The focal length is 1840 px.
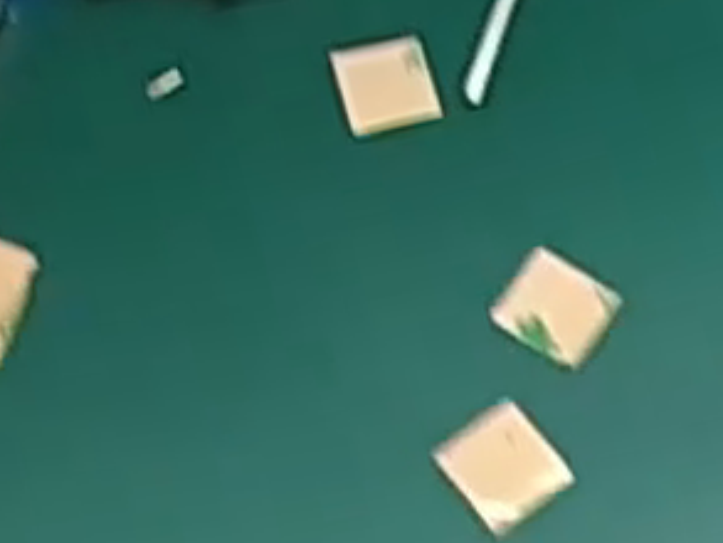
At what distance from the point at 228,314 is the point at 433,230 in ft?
0.118

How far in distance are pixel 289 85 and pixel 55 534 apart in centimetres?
8.5

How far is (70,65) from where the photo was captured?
310 millimetres

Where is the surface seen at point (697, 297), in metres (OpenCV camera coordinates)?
(0.054, 0.004, 0.293)

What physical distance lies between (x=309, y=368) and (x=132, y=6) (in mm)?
72

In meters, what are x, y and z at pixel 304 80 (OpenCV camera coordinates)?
(-0.010, -0.032, 0.310)

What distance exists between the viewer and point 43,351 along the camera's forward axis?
0.954 feet

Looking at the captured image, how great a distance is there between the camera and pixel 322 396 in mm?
288

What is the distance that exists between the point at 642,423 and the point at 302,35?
0.088 metres

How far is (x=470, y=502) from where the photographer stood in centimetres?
27.9

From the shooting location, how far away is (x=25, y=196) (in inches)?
11.88

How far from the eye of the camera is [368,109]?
308 millimetres

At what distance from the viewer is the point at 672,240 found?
0.296 meters

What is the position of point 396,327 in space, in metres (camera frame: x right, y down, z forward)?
(0.006, 0.009, 0.292)

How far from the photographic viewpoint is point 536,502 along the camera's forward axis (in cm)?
27.9

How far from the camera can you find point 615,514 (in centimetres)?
27.9

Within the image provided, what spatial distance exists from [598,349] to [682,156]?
0.119 feet
